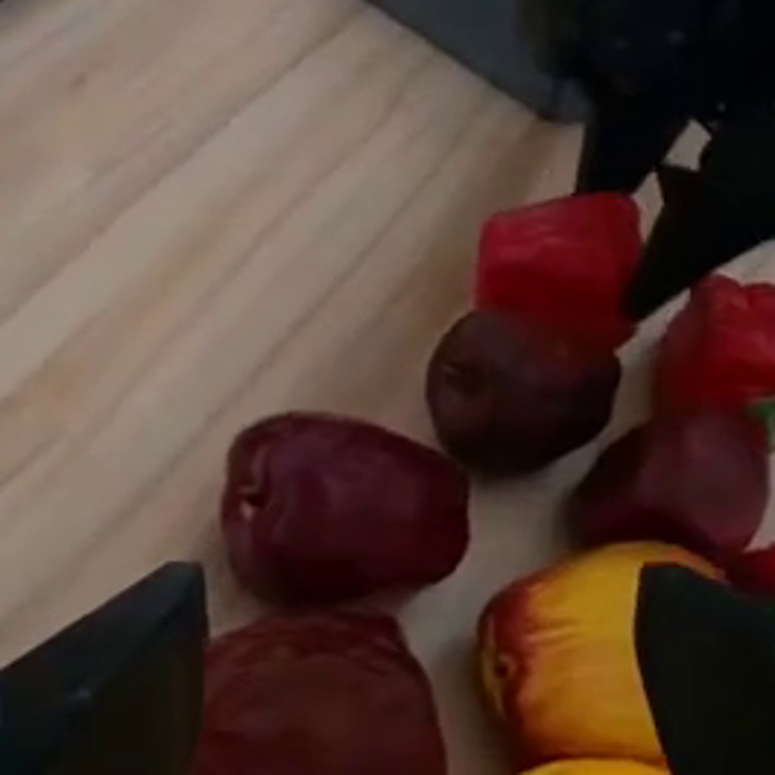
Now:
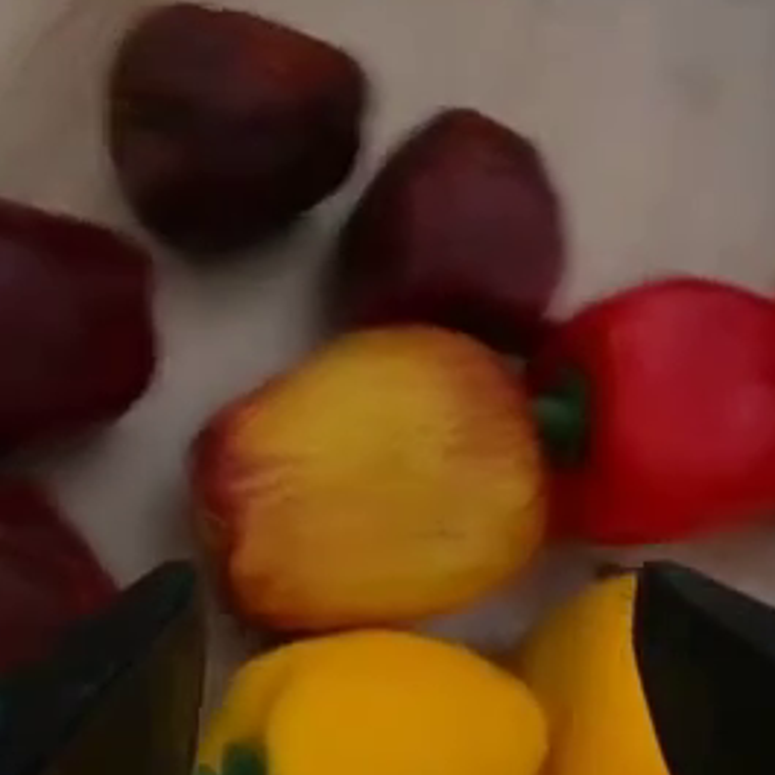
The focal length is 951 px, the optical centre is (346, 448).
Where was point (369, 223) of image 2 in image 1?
[616, 468]
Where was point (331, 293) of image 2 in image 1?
[579, 512]
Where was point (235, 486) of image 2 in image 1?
[530, 638]
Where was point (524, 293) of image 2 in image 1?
[735, 528]
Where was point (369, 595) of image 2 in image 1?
[620, 732]
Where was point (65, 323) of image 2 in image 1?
[416, 513]
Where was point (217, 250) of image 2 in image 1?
[494, 476]
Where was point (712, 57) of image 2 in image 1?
out of view
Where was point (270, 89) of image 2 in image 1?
[556, 369]
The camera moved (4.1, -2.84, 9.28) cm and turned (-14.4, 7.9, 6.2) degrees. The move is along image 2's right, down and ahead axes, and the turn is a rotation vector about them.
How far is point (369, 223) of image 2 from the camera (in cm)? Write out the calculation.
Same point in image 1: (616, 468)
Lens distortion: small
Without the rotation = (616, 468) rotated by (14.4, -7.9, -6.2) degrees = (472, 205)
Disparity in x = 472 − 369 = 103 px
Pixels from centre = 472 − 346 = 126 px
Depth = (focal length × move right − pixels from centre × move ahead) ÷ disparity = (951 × 4.1 − 126 × 9.28) ÷ 103 = (3899.1 − 1169.28) ÷ 103 = 2729.82 ÷ 103 = 26.5 cm
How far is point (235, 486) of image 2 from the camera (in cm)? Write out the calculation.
Same point in image 1: (530, 638)
Lens distortion: small
Without the rotation = (530, 638) rotated by (14.4, -7.9, -6.2) degrees = (400, 382)
Disparity in x = 400 − 235 = 165 px
Pixels from centre = 400 − 346 = 54 px
Depth = (focal length × move right − pixels from centre × move ahead) ÷ disparity = (951 × 4.1 − 54 × 9.28) ÷ 165 = (3899.1 − 501.12) ÷ 165 = 3397.98 ÷ 165 = 20.6 cm
